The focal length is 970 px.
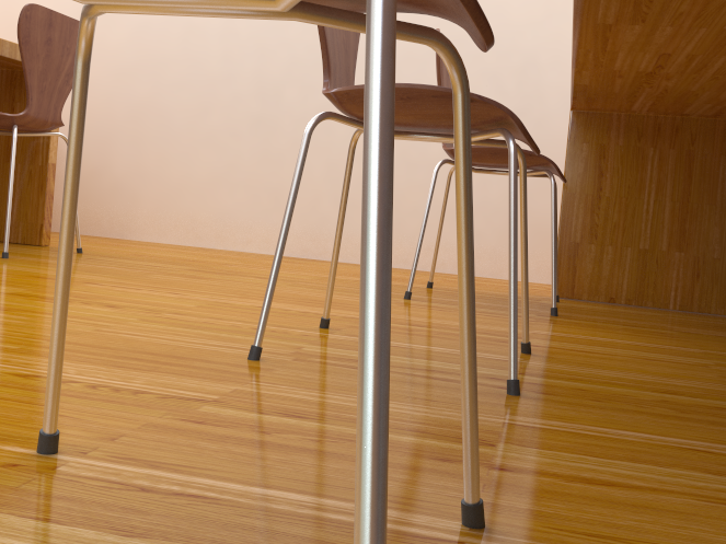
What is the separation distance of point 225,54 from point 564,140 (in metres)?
1.32

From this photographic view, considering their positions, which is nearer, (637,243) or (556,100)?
(637,243)

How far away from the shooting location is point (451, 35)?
351 cm

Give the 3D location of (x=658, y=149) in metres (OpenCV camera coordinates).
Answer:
(0.85, -0.35, 2.83)

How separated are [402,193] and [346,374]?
230cm

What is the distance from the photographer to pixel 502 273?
352 centimetres

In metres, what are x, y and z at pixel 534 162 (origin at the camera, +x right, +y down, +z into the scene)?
(0.43, -0.27, 2.44)

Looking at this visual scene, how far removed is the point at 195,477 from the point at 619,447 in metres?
0.49

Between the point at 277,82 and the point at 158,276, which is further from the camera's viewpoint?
the point at 277,82

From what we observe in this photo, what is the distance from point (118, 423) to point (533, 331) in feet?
4.07

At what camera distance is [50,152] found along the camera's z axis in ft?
9.95

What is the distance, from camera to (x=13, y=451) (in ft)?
2.66

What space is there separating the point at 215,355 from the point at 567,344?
0.78 m

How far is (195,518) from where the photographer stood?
70 cm

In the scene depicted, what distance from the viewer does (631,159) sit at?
9.35 feet

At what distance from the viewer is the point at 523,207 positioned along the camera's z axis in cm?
164

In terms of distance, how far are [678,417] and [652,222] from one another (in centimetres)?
168

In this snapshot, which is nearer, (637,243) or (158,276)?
(158,276)

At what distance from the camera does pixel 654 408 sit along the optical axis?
130cm

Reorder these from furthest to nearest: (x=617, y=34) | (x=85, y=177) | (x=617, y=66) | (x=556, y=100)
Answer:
(x=85, y=177) > (x=556, y=100) > (x=617, y=66) > (x=617, y=34)

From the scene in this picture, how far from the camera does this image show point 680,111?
2.70m

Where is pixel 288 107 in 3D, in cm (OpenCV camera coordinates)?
(-28, -62, 365)

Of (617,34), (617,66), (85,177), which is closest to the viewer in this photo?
(617,34)
